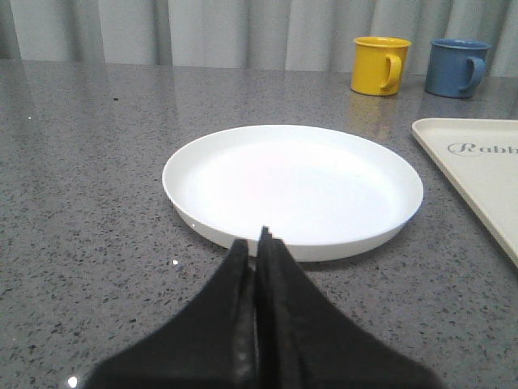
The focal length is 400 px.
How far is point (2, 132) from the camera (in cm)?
39.9
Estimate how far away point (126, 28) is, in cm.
66.9
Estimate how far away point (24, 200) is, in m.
0.28
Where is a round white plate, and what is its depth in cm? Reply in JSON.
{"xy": [291, 181], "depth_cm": 31.6}
